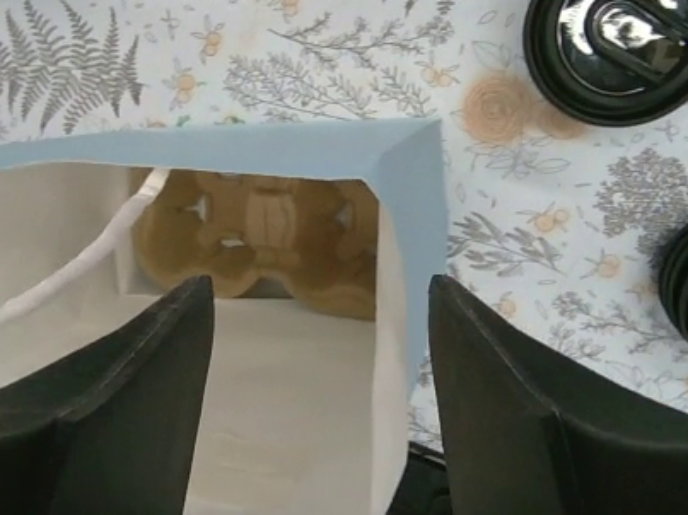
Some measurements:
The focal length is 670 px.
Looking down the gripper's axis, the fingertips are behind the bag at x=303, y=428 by 2.1 centimetres.
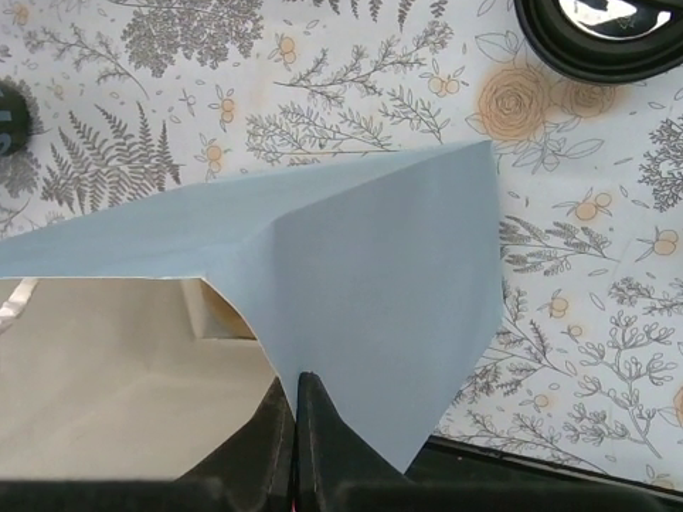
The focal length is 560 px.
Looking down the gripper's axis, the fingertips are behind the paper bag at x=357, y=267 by 5.1 centimetres.
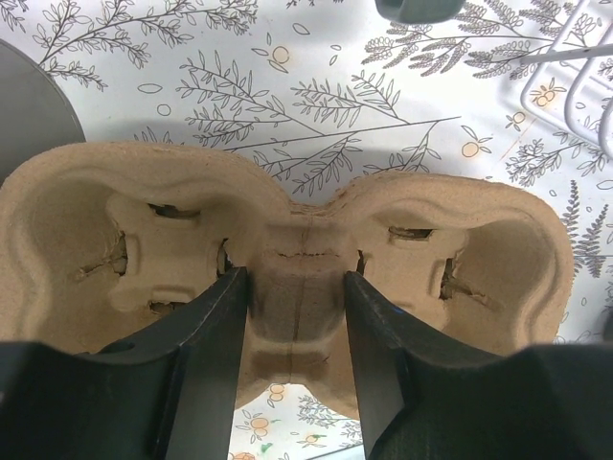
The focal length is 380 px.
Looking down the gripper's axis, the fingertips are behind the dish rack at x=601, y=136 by 1.6 centimetres.
